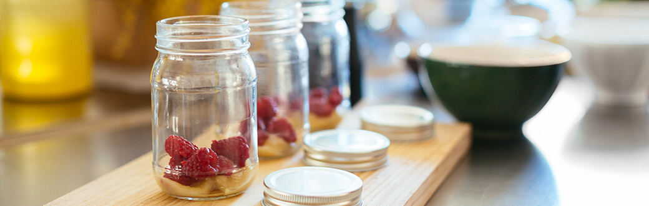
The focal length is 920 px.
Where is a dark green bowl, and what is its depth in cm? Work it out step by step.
Pixel: (494, 90)
Edges: (424, 85), (554, 90)
Apparent size = √((554 − 424)² + (90 − 85)²) = 130 px
True size ≈ 13.0 cm
Depth = focal length × true size / apparent size = 920 × 13.0 / 130 = 92.0 cm
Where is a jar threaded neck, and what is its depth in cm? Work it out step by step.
Pixel: (201, 35)
Edges: (155, 35), (249, 32)
Apparent size = √((249 − 155)² + (35 − 32)²) = 94 px
True size ≈ 7.0 cm
Depth = focal length × true size / apparent size = 920 × 7.0 / 94 = 68.5 cm
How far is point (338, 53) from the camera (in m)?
0.945
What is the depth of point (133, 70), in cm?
117.5
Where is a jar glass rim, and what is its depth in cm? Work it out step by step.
Pixel: (201, 21)
Edges: (156, 23), (247, 20)
Apparent size = √((247 − 156)² + (23 − 20)²) = 91 px
True size ≈ 7.1 cm
Depth = focal length × true size / apparent size = 920 × 7.1 / 91 = 71.8 cm
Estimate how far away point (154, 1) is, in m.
1.106
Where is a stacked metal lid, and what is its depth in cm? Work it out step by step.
Pixel: (346, 149)
Edges: (304, 148), (387, 151)
Apparent size = √((387 − 304)² + (151 − 148)²) = 83 px
True size ≈ 7.0 cm
Depth = focal length × true size / apparent size = 920 × 7.0 / 83 = 77.6 cm
